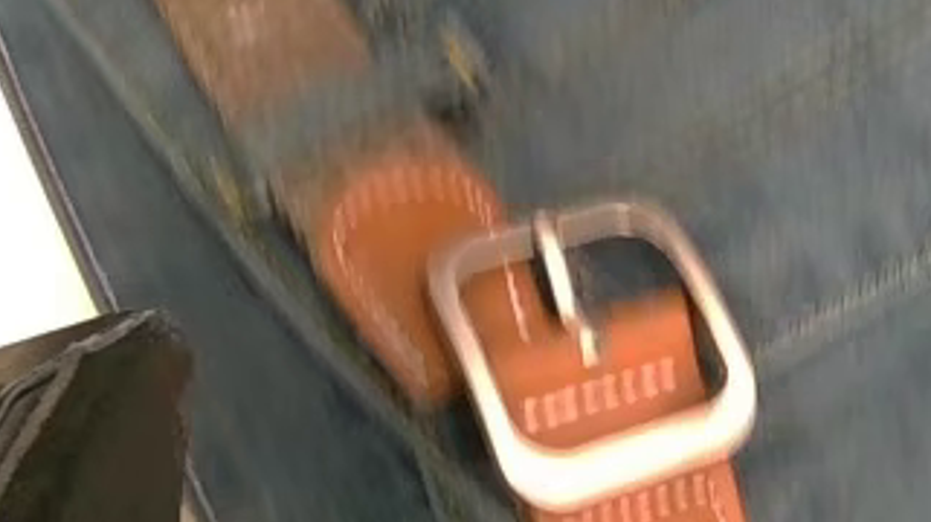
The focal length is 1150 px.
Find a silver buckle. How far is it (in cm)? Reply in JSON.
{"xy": [558, 479], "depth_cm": 15.8}
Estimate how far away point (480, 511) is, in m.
0.171
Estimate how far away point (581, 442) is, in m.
0.163
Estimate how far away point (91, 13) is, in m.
0.196
